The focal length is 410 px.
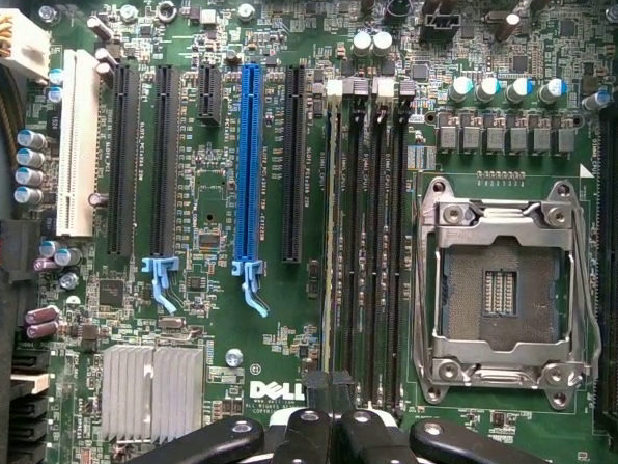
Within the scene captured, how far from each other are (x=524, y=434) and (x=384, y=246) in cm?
10.7

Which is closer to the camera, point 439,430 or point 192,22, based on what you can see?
point 439,430

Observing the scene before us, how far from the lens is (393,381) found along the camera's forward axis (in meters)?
0.19

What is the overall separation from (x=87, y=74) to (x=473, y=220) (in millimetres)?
193

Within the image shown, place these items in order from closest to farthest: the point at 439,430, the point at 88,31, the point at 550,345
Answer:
the point at 439,430, the point at 550,345, the point at 88,31

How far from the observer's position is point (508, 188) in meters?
0.19

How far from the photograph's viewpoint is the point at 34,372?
19.8 cm

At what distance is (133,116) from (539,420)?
0.24 m

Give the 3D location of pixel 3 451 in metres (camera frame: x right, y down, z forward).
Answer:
(-0.130, 0.093, 0.171)

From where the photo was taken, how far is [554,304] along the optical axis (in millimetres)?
184

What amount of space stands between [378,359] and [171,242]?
11.2 centimetres

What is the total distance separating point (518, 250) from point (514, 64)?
0.09 m

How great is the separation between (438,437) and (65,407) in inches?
7.40

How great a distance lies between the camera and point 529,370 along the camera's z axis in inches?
7.18

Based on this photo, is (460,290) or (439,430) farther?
(460,290)

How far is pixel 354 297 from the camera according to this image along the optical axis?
0.620ft

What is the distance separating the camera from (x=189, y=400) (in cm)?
18.7

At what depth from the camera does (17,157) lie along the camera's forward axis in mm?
193

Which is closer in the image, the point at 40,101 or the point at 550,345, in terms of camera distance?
the point at 550,345

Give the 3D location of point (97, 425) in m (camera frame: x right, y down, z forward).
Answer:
(-0.103, 0.094, 0.196)

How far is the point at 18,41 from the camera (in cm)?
18.1

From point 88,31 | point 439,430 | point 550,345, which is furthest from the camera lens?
point 88,31

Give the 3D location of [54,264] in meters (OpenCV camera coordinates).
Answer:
(-0.121, 0.015, 0.192)
